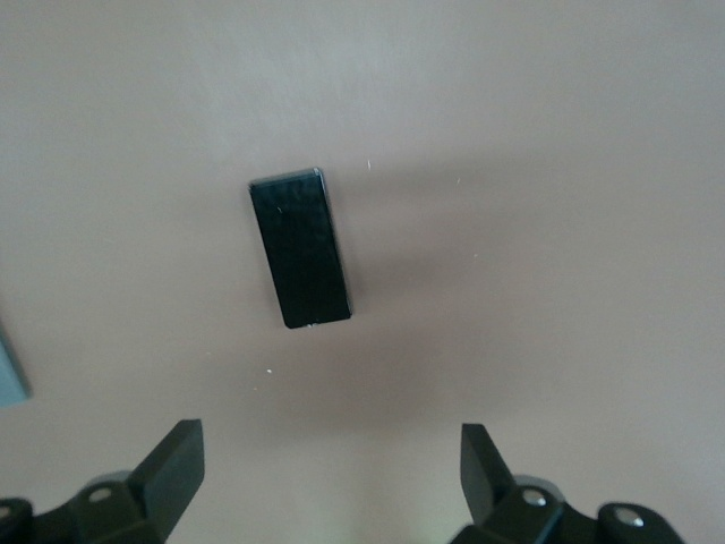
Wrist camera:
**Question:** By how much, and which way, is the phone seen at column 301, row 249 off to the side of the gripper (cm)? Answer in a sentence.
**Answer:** The lateral move that lines the hand up with the phone seen at column 301, row 249 is 4.9 centimetres to the left.

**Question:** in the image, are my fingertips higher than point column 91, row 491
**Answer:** Yes.

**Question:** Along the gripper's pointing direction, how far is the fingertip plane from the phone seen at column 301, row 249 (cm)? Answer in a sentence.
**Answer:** In the gripper's forward direction, the gap from the tips to the phone seen at column 301, row 249 measures 27.8 centimetres.

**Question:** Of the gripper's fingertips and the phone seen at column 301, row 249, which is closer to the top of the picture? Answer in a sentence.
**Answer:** The phone seen at column 301, row 249 is closer to the top edge than the gripper's fingertips.

